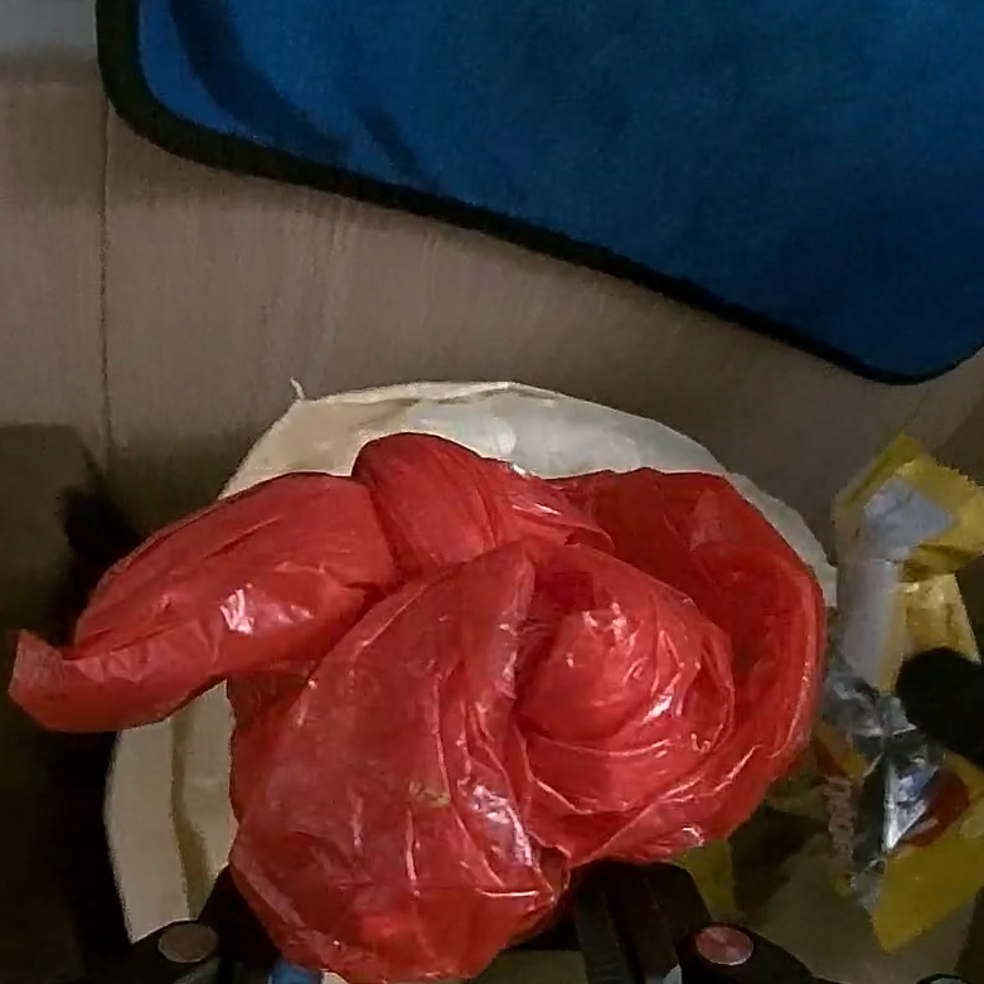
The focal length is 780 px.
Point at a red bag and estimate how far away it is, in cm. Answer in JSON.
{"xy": [495, 677], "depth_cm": 7.8}
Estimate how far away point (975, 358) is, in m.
0.301
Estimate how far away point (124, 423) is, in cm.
23.7
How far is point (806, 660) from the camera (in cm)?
9.0
